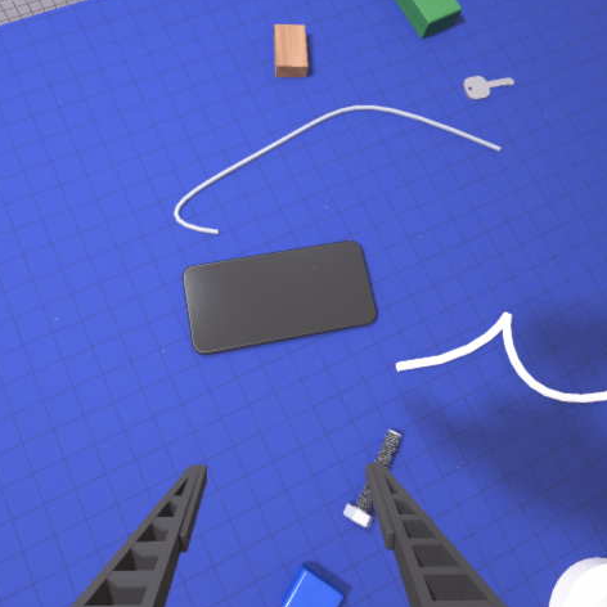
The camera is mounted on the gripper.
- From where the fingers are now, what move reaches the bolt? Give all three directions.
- right: 2.3 inches; down: 5.4 inches; forward: 8.4 inches
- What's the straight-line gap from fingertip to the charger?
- 10.4 inches
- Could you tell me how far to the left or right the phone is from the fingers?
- left: 0.3 inches
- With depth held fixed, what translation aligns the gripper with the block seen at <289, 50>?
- right: 0.2 inches; up: 8.6 inches
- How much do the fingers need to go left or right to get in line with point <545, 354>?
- right: 8.7 inches
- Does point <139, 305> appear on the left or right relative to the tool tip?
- left
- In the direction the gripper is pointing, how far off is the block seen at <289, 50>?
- 13.6 inches
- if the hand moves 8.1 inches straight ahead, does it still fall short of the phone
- yes
